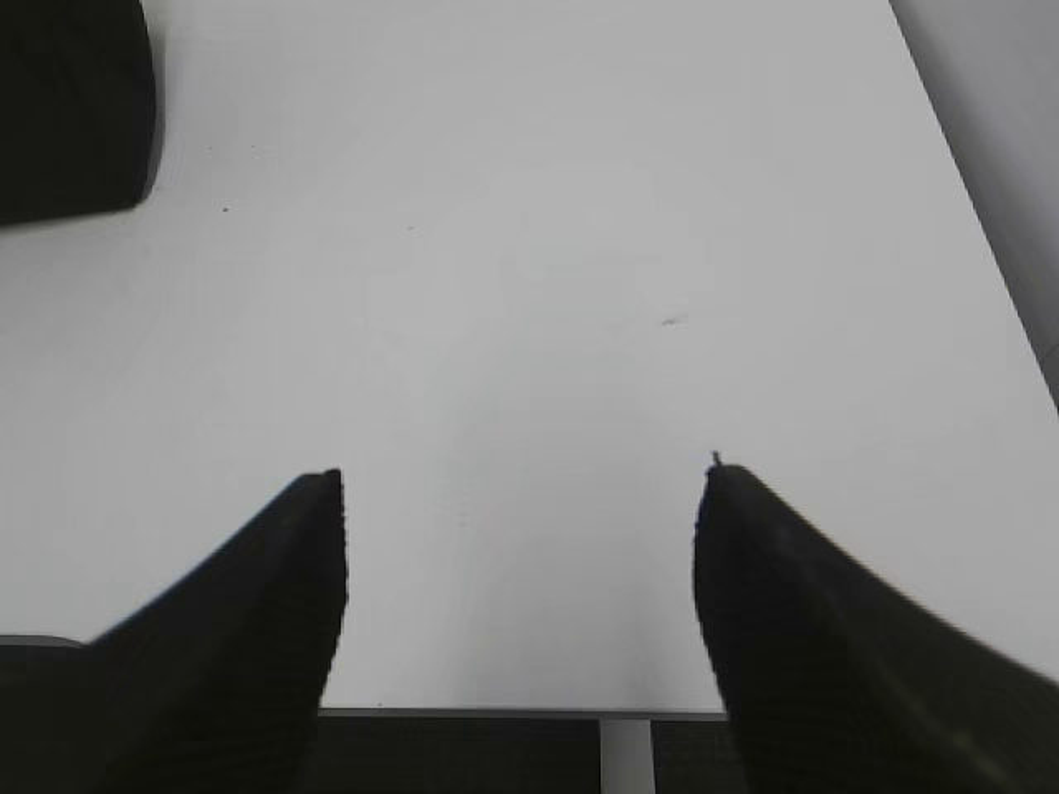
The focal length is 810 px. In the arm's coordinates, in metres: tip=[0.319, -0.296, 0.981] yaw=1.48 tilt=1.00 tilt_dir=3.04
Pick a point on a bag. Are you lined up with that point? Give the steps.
Bag: pixel (67, 100)
Going straight down, the gripper lands at: (505, 739)
Error right in the image ~ -0.201 m
Error up in the image ~ 0.267 m
Image right, in the arm's axes = (cos(yaw), sin(yaw)) = (cos(1.48), sin(1.48)) = (0.091, 0.996)
Image up, in the arm's axes = (-sin(yaw), cos(yaw)) = (-0.996, 0.091)
Move = error right * image right + error up * image up = -0.201 * (0.091, 0.996) + 0.267 * (-0.996, 0.091) = (-0.284, -0.176) m
New position = tip + move = (0.319, -0.296) + (-0.284, -0.176) = (0.035, -0.472) m
Distance to move = sqrt((-0.284)**2 + (-0.176)**2) = 0.334 m
Lined up (within 0.02 m)? 0.334 >= 0.02, so no
